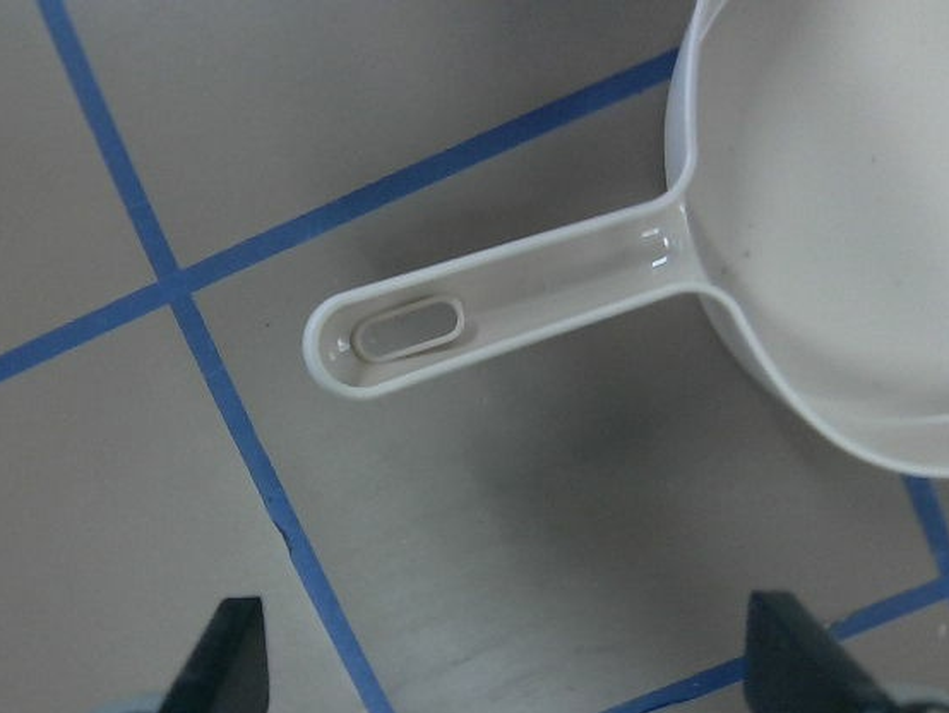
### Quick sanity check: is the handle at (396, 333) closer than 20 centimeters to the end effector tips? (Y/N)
Y.

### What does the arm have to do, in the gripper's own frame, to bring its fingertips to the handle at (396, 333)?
2.9 centimeters left, 4.3 centimeters up and 9.6 centimeters forward.

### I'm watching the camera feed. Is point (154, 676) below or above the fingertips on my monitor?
Below.

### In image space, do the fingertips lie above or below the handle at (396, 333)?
Below.

